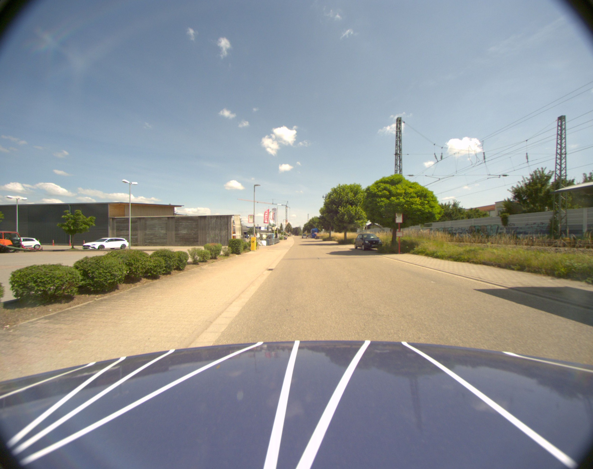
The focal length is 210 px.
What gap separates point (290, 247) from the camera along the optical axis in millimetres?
28599

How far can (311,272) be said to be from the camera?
927 centimetres

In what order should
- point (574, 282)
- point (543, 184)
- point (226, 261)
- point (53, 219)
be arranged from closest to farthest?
point (574, 282) < point (226, 261) < point (543, 184) < point (53, 219)

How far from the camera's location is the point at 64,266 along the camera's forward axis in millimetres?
10676

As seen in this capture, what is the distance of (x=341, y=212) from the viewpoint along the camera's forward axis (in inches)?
1171

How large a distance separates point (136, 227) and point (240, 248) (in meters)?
29.9

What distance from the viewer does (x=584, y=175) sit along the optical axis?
2156cm

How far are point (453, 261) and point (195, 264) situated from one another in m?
12.8

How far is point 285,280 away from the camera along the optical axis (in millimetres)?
7851

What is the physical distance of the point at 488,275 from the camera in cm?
753

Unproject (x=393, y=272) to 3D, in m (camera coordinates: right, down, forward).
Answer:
(4.04, 1.50, 8.76)

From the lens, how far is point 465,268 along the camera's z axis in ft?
30.0

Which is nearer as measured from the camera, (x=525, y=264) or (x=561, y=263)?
(x=561, y=263)

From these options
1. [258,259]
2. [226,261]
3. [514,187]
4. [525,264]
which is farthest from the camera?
[514,187]

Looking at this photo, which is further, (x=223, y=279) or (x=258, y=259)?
(x=258, y=259)

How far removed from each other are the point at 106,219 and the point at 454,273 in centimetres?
4795

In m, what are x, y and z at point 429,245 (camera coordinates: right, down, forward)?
(9.05, 0.62, 14.27)

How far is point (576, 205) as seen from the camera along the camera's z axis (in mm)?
21479

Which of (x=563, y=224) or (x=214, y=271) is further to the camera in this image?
(x=563, y=224)

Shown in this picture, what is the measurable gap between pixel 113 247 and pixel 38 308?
28263 millimetres

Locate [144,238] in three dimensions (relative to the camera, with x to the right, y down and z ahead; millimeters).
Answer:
(-25614, 276, 34943)

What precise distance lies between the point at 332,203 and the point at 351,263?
21018 mm

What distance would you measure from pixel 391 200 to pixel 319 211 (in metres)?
35.0
